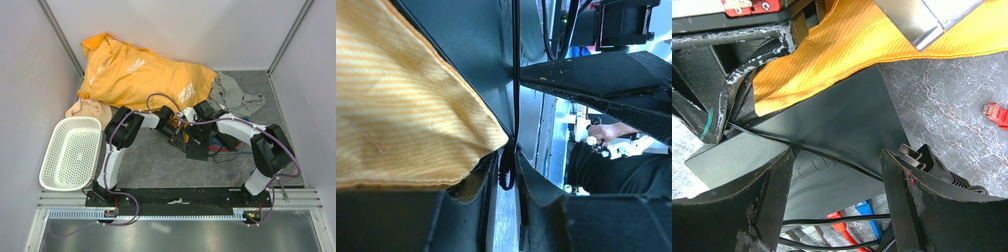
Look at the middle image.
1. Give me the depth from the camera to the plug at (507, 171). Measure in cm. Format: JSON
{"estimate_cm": 13.4}
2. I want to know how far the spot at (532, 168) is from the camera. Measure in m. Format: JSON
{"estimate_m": 0.106}
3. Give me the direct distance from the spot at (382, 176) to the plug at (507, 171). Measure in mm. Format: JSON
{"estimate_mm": 81}
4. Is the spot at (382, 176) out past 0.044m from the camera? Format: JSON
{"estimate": true}
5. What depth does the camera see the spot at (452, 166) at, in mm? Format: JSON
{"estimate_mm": 92}
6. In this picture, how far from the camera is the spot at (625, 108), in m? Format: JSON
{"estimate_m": 0.085}
